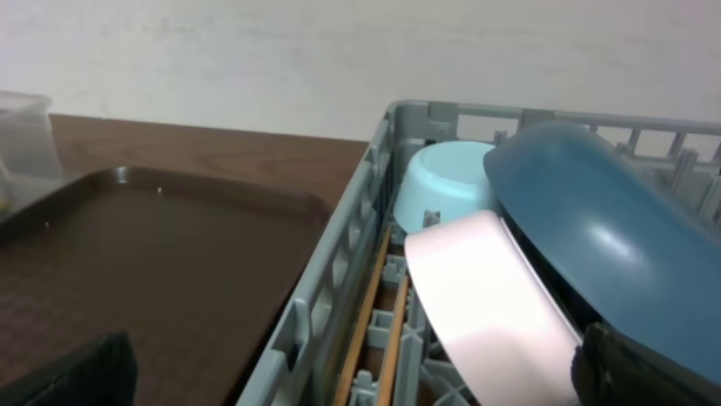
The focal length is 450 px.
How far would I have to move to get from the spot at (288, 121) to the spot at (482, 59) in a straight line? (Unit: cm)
27.6 centimetres
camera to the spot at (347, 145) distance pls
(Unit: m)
0.620 metres
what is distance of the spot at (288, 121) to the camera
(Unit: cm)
64.4 centimetres
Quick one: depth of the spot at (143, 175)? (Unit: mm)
513 millimetres
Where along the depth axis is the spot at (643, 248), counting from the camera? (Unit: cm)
19.3 centimetres
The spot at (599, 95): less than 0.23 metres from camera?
no
